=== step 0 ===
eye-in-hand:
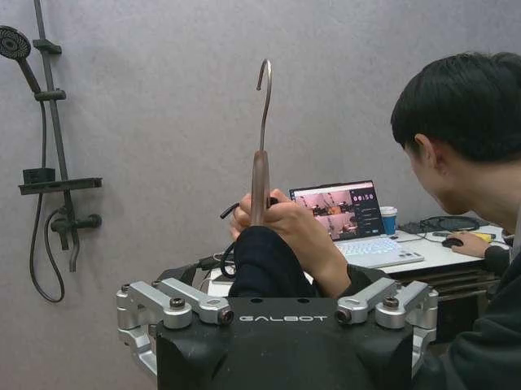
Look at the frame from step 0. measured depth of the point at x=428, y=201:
152 cm.
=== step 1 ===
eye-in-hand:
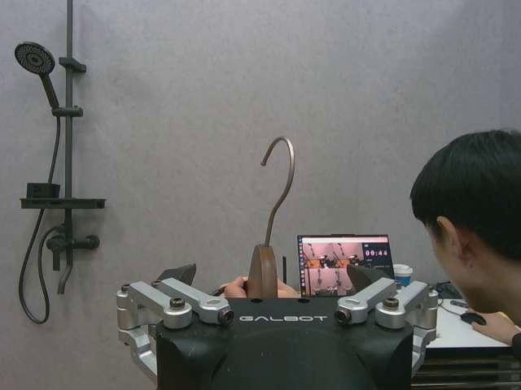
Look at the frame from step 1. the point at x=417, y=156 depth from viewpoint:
139 cm.
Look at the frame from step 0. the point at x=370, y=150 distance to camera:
147 cm.
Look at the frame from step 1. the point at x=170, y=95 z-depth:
134 cm.
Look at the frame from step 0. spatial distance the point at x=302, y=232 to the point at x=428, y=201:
135 cm.
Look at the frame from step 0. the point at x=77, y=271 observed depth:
140 cm.
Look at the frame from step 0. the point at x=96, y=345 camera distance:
143 cm.
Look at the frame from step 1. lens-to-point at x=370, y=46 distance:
138 cm.
